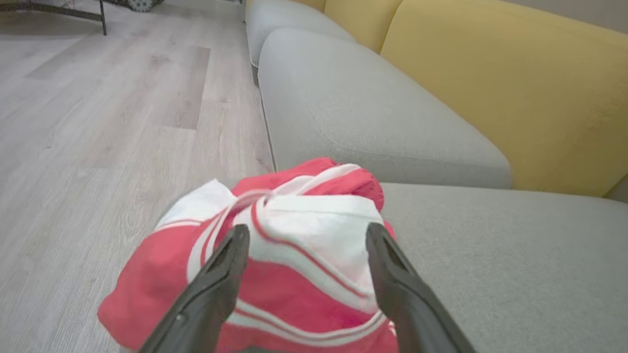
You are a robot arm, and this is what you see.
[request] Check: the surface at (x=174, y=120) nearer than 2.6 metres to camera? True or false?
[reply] True
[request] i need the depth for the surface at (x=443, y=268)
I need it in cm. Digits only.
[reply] 36.3
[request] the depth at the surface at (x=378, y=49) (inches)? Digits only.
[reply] 65.4
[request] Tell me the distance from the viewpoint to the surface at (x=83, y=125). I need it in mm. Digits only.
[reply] 1026
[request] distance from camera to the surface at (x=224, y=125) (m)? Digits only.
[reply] 1.266
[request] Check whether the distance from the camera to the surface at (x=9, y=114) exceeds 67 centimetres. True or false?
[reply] True
